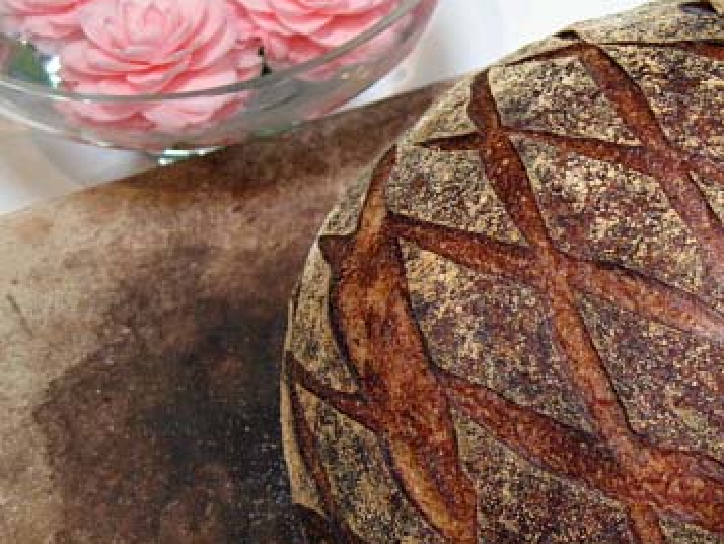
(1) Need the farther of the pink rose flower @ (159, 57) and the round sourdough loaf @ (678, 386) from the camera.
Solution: The pink rose flower is the farther one.
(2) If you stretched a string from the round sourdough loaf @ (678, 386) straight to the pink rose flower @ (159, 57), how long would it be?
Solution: approx 27.1 centimetres
